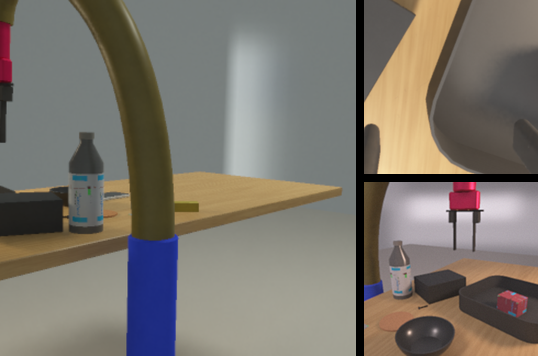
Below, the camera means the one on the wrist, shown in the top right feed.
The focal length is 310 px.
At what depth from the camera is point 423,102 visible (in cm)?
30.7

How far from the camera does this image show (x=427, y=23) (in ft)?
0.944

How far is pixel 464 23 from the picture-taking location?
0.788 feet

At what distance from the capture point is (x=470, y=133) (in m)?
0.319

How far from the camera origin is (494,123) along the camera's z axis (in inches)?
12.57
